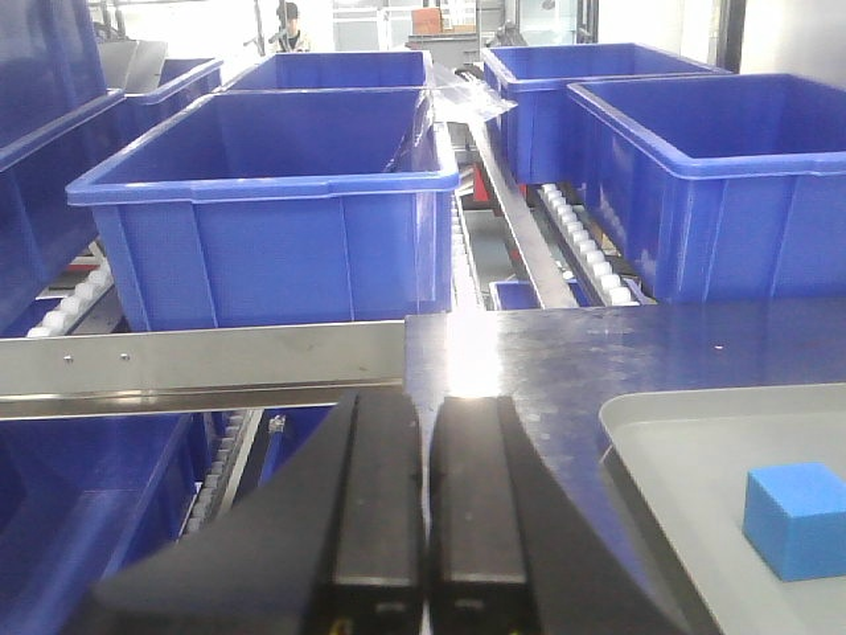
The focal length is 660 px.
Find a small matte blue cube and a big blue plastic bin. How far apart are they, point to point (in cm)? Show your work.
Small matte blue cube: pixel (795, 516), depth ≈ 27.9 cm
Big blue plastic bin: pixel (542, 131), depth ≈ 104.3 cm
Offset across the image ≈ 34.7 cm
Depth offset = 104.3 - 27.9 = 76.4 cm
Distance = √(offset across the image² + depth offset²) = √(34.7² + 76.4²) = 83.9 cm
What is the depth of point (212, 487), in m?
1.274
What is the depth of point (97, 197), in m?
0.575
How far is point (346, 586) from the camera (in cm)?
7.3
